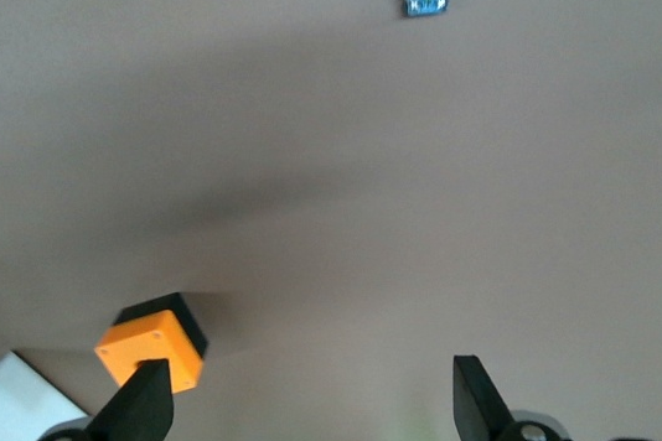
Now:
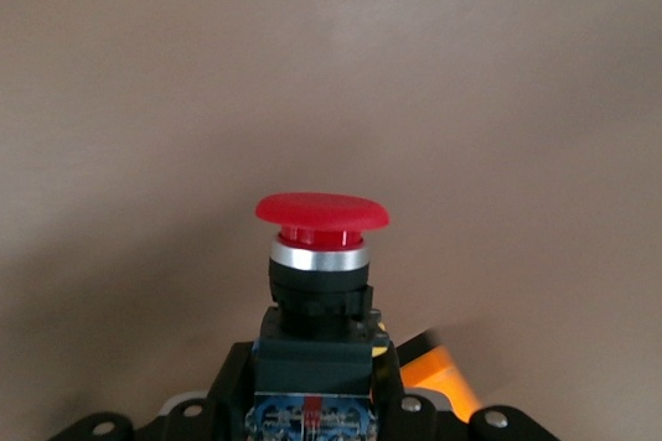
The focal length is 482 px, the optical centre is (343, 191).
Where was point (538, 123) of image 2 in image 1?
[291, 138]
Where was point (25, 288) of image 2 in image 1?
out of view
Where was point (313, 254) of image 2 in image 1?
out of view
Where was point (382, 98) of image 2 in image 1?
[146, 85]
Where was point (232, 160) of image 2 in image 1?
[5, 111]
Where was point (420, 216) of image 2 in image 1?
[177, 195]
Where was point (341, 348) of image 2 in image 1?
moved
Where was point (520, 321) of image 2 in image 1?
[261, 300]
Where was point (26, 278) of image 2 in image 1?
out of view
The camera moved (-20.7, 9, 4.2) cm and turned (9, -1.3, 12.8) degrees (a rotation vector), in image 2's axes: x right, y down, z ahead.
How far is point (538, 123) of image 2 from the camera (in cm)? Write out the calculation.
In image 1: (291, 138)
Lens distortion: small
Corrected for the turn = (291, 138) rotated by (-9, 1.3, -12.8) degrees = (300, 225)
Parallax in x = 300 - 538 = -238 px
Pixels from centre = 300 - 343 = -43 px
Depth = (focal length × move right - pixels from centre × move ahead) / parallax = (482 × (-20.7) - (-43) × 4.2) / (-238) = (-9977.4 - (-180.6)) / (-238) = -9796.8 / (-238) = 41.2 cm
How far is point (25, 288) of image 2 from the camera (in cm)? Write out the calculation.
In image 1: out of view, so can't triangulate
Depth ≈ 41.5 cm
